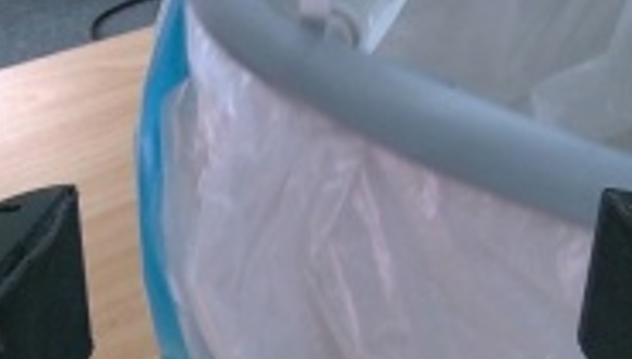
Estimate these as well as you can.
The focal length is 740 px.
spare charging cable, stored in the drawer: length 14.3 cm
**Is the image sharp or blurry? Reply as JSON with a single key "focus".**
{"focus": "blurry"}

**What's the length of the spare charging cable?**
14.3 cm

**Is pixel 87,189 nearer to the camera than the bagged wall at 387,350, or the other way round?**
The bagged wall at 387,350.

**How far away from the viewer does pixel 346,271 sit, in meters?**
It's about 0.157 m away.

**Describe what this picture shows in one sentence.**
A close view from between two black gripper fingers of a container covered in translucent plastic, with a thick grey rim and a blue strip down its left side, next to a light wood-grain surface.

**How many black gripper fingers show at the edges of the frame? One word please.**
Two

